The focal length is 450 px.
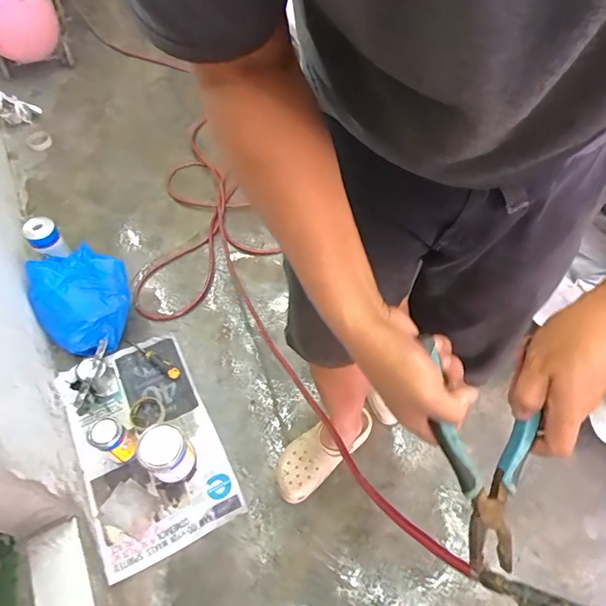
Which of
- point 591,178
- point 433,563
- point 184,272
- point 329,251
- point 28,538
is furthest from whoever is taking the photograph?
point 184,272

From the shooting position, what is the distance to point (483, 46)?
9.18 inches

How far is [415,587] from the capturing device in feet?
3.186

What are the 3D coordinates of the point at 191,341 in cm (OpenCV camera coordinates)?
(-31.9, 11.2, 129.9)

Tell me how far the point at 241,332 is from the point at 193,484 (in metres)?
0.429

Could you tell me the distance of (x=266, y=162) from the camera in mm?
358

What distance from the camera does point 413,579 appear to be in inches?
38.59

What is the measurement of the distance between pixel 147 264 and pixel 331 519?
93.0 centimetres

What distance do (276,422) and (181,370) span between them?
0.965ft

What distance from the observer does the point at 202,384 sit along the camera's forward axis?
1.220 m

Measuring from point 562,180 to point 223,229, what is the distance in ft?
3.846

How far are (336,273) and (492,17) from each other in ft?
0.638

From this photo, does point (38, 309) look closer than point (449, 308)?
No

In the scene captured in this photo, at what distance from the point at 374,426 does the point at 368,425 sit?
0.064ft

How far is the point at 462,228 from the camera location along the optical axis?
0.510 m

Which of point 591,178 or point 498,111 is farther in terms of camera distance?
point 591,178

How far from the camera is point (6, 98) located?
174.4 centimetres

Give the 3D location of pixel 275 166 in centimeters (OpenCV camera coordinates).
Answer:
(-2.2, -10.8, 35.8)

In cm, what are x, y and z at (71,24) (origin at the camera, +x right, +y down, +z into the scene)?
(-113.6, -136.5, 221.9)

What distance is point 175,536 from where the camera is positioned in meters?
1.018

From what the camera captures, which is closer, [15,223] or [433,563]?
[433,563]

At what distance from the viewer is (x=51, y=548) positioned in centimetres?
87.7

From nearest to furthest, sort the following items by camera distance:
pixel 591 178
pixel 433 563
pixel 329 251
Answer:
pixel 329 251
pixel 591 178
pixel 433 563
